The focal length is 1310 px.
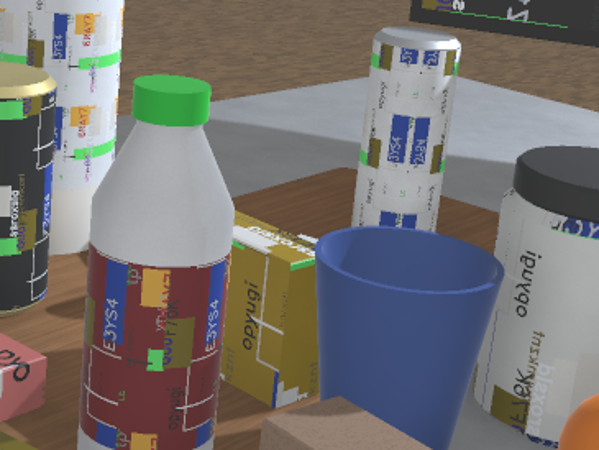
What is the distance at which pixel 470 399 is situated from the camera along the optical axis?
64.0cm

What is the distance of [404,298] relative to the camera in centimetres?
52.3

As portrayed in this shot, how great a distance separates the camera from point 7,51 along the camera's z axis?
2.352ft

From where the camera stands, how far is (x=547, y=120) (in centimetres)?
121.4

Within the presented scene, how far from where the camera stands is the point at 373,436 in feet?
1.59

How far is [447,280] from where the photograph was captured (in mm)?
591

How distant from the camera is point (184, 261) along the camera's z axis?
49.5cm

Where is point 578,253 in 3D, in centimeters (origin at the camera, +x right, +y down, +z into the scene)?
(11.8, 1.2, 56.8)

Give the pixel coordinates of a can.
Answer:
[406,128]

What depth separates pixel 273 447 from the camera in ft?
1.59
